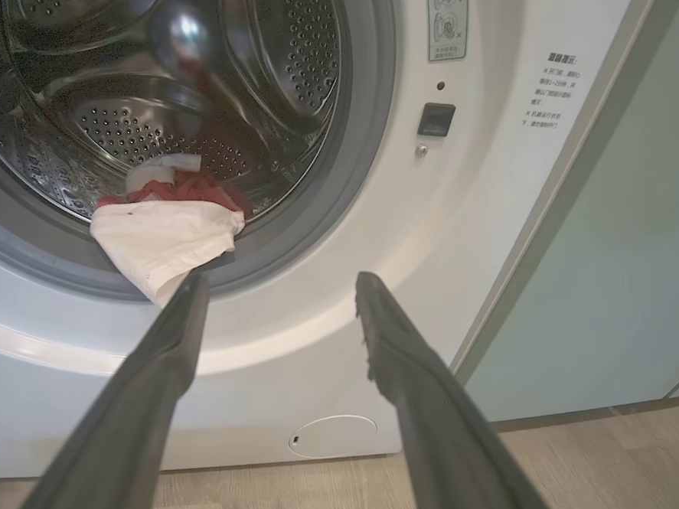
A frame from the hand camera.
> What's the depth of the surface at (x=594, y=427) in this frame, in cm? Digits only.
69.2
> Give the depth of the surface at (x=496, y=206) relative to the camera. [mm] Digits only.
302
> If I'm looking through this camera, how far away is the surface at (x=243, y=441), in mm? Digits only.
448
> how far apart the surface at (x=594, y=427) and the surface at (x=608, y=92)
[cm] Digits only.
63.3
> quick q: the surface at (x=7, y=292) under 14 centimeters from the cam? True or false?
False
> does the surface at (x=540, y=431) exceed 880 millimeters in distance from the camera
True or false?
False
